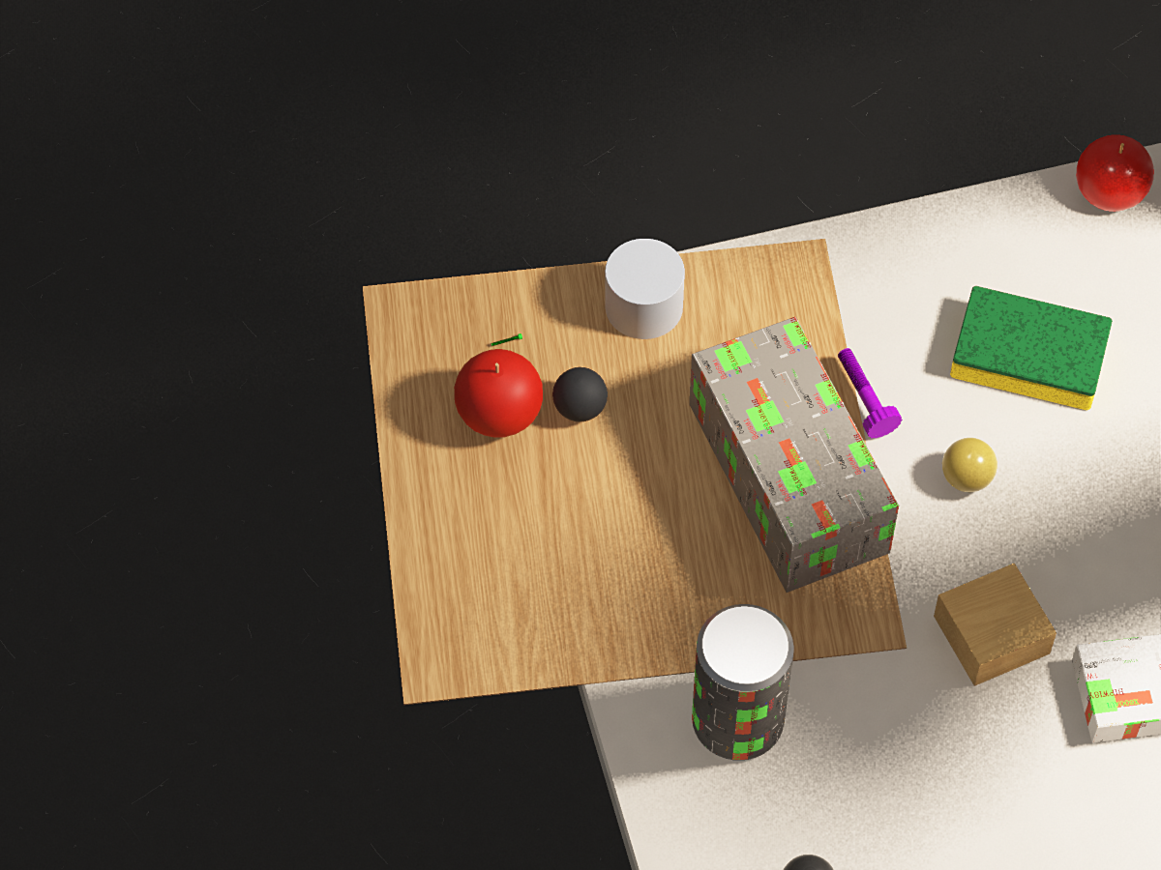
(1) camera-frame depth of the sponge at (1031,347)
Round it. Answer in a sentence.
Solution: The depth of the sponge at (1031,347) is 2.2 m.
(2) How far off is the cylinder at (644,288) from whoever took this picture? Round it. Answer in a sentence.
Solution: Judging by eye, the cylinder at (644,288) is 2.2 m from the camera.
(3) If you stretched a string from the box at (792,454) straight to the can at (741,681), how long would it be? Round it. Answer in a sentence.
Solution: The distance separating the box at (792,454) and the can at (741,681) is roughly 0.2 m.
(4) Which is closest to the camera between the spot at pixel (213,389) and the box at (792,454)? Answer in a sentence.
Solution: Between the spot at pixel (213,389) and the box at (792,454), the lens is nearest to the box at (792,454).
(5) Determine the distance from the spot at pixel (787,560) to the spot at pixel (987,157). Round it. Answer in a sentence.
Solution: distance from the spot at pixel (787,560) to the spot at pixel (987,157) is roughly 1.5 m
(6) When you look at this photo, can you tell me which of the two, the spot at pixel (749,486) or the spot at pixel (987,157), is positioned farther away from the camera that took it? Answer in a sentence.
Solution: Seen from the camera, of the spot at pixel (749,486) and the spot at pixel (987,157) the further one is the spot at pixel (987,157).
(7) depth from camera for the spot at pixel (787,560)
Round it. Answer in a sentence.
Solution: From where the picture was taken, the spot at pixel (787,560) is about 2.1 m away.
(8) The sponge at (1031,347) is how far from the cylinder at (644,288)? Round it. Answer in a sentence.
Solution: The straight-line distance between the cylinder at (644,288) and the sponge at (1031,347) is 0.3 m.
